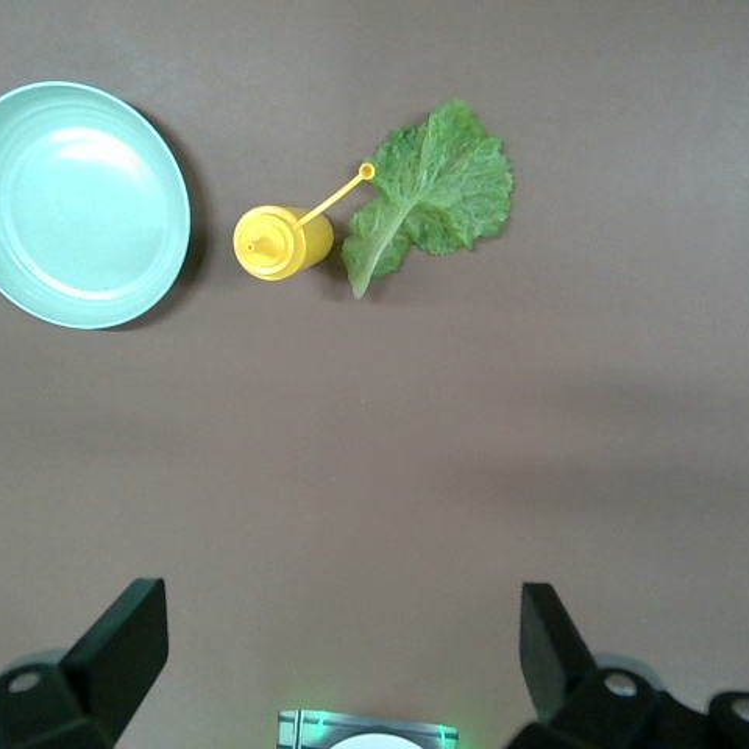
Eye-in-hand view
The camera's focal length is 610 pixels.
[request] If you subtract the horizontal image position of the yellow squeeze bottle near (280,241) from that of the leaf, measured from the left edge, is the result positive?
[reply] yes
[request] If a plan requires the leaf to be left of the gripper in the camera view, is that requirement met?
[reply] no
